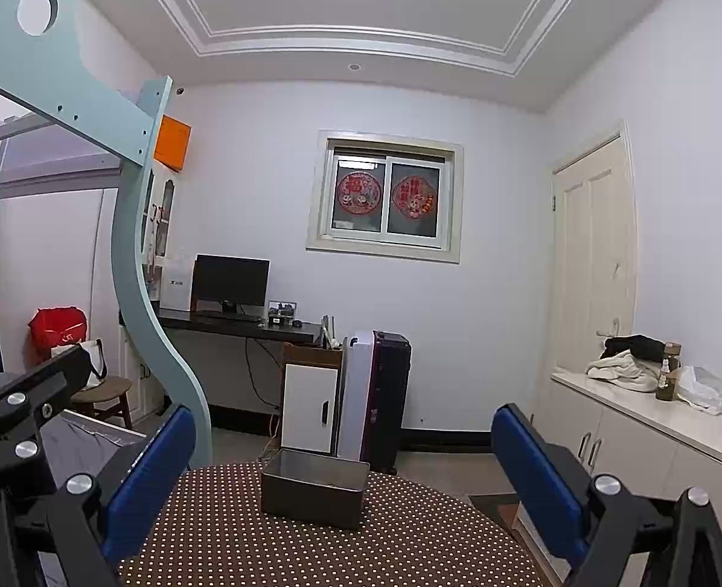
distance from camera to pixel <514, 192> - 2.44 metres
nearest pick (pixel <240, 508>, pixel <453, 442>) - pixel <240, 508>
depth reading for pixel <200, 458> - 0.92 metres
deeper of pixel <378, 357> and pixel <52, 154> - pixel <378, 357>
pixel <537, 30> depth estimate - 1.60 metres
